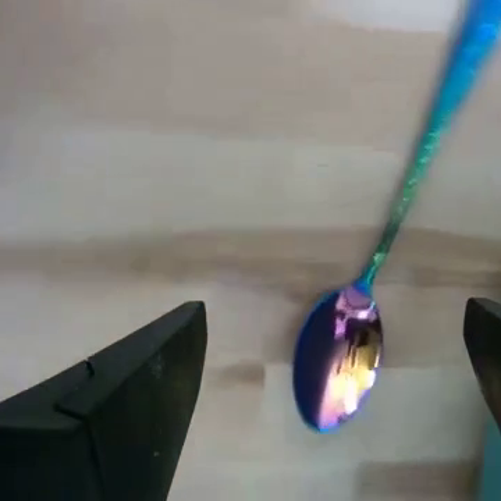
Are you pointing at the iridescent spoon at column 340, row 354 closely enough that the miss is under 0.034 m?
No
